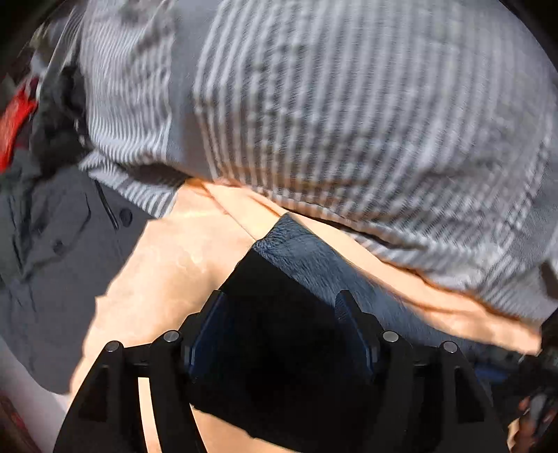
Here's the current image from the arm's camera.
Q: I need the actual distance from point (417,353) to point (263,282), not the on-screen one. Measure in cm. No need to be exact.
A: 17 centimetres.
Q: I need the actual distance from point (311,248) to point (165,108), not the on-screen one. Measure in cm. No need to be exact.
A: 25 centimetres.
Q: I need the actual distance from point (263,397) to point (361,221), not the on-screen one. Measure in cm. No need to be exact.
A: 20 centimetres.
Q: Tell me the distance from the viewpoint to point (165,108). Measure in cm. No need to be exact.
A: 21 centimetres.
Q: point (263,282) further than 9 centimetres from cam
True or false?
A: True.
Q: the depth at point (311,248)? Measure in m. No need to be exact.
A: 0.22 metres.
